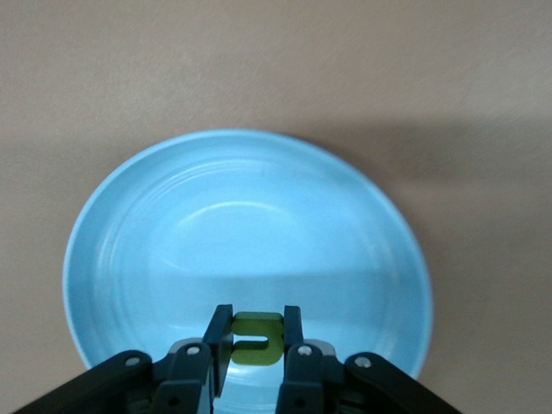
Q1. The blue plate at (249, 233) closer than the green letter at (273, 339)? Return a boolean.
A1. false

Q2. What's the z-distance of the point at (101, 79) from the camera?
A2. Close to 7.3 inches.

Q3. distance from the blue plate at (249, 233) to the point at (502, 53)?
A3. Just about 6.1 inches.

